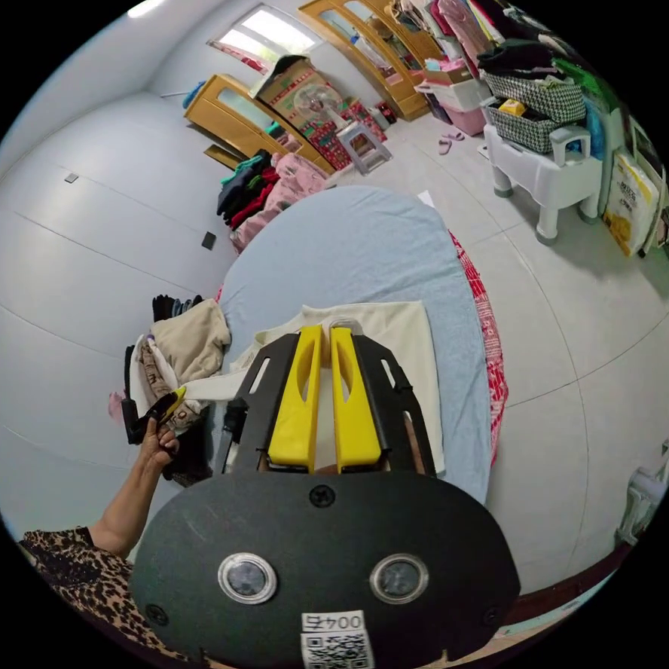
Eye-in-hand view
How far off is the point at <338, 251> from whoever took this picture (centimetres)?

46.9 centimetres

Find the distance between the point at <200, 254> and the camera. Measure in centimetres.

133.0 centimetres

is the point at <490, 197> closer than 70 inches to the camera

Yes

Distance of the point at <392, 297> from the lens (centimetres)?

34.2 centimetres

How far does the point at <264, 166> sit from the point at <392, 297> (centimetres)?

185.8 centimetres

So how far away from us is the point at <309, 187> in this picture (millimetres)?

1714 millimetres

